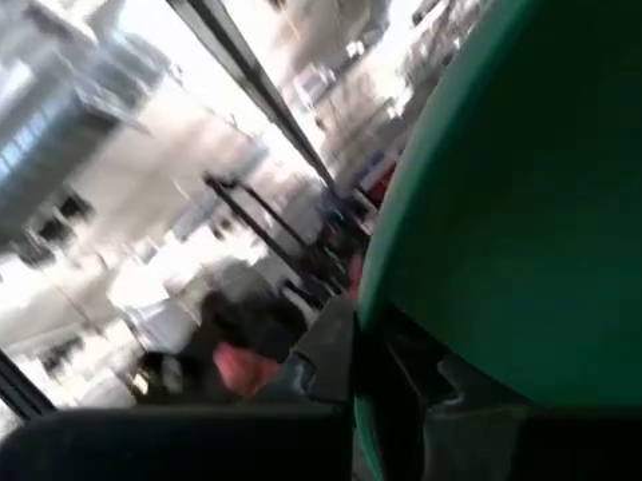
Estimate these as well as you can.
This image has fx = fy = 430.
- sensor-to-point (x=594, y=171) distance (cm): 12.0
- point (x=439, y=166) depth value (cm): 7.6
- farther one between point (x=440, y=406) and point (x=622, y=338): point (x=622, y=338)
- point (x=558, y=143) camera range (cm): 11.3
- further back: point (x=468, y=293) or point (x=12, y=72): point (x=12, y=72)
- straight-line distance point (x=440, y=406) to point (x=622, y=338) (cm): 12.5
